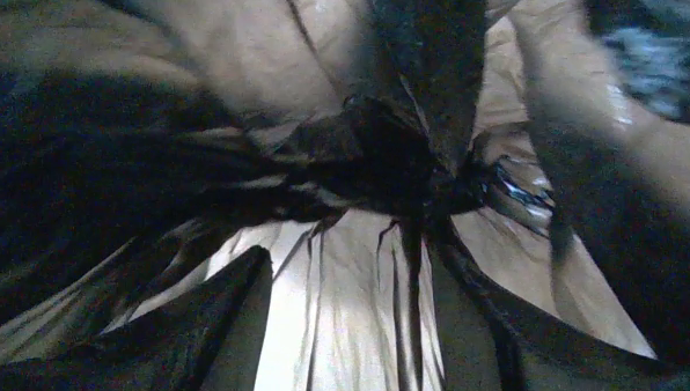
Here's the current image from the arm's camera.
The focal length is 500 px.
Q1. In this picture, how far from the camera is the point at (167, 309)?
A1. approx. 0.096 metres

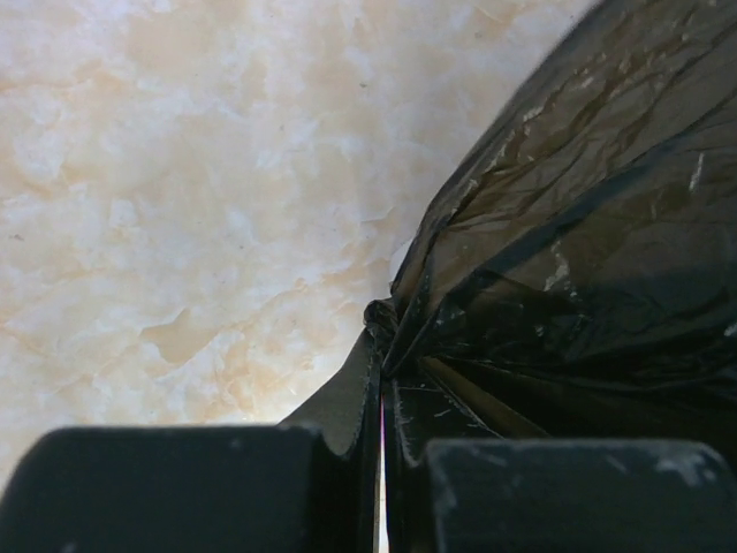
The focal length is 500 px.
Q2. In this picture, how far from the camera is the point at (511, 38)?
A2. approx. 0.370 metres

